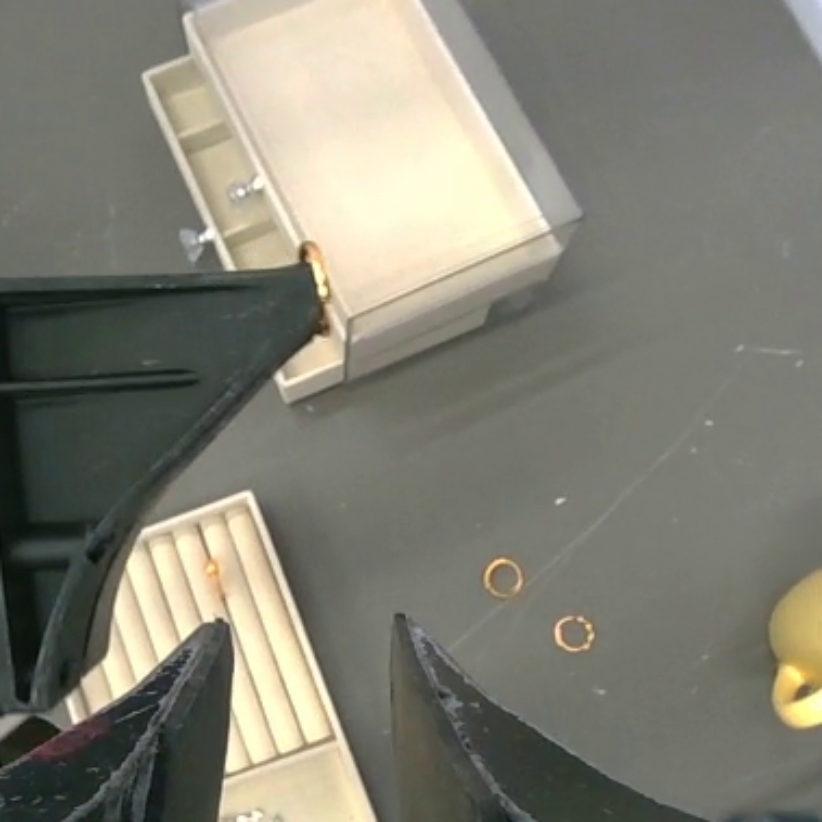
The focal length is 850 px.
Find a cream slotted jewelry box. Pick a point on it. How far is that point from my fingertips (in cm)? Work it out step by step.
Where the fingertips would meet: pixel (310, 639), depth: about 14.9 cm
Cream slotted jewelry box: pixel (348, 124), depth: about 50.7 cm
Forward = object depth - fingertip depth = 50.7 - 14.9 = 35.8 cm
Right of the fingertips: about 1.4 cm
Down from the fingertips: about -25.9 cm
Straight-line distance = sqrt(forward^2 + right^2 + down^2) = sqrt(35.8^2 + 1.4^2 + (-25.9)^2) = 44.2 cm
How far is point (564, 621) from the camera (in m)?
0.496
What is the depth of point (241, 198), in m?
0.518
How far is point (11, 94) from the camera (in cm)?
55.9
